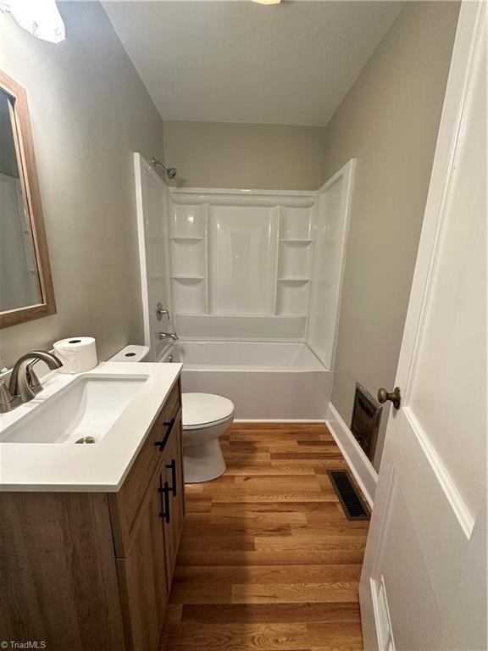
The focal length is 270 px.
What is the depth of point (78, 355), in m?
1.024
